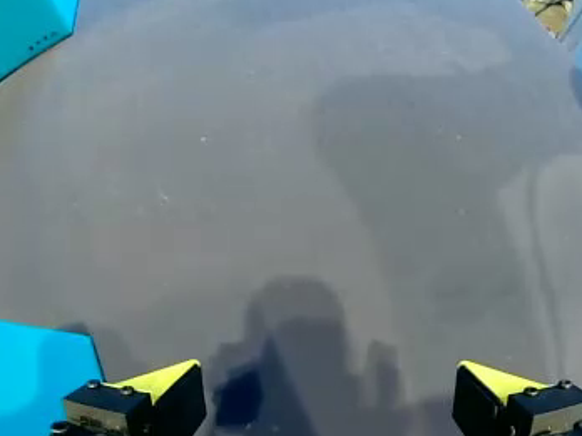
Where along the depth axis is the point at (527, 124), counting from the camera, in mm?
301mm.
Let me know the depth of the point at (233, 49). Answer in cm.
34.3cm.
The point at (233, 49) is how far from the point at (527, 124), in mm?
321mm.
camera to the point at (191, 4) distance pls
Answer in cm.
38.2cm.
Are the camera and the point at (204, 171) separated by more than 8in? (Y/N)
Y.
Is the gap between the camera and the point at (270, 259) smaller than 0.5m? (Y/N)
Y.
